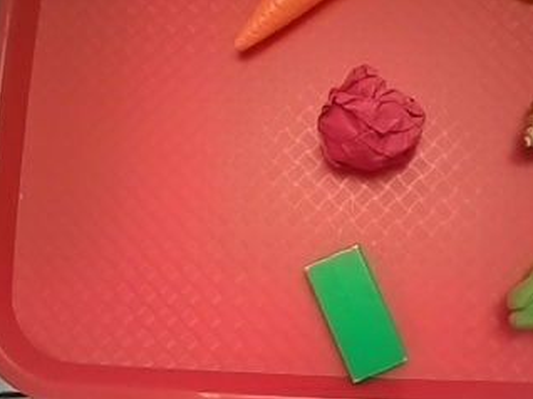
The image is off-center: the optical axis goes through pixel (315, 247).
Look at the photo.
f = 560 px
Q1. Measured from the camera, what are the coordinates of the crumpled red ball along x right, y forward, z up? Please use centimeters.
A1. 2.9, 28.3, 6.6

